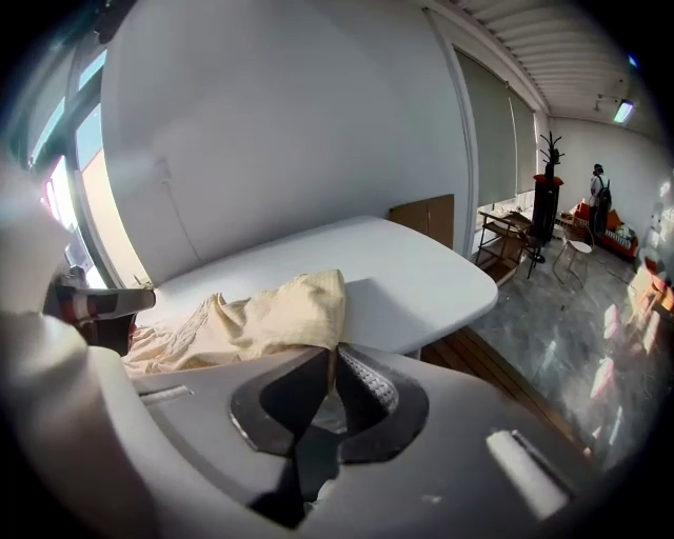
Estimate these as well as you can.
- which one is more distant the point at (374, 193) or the table seen at (412, 279)
= point at (374, 193)
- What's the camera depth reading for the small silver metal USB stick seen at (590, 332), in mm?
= can't see any small silver metal USB stick
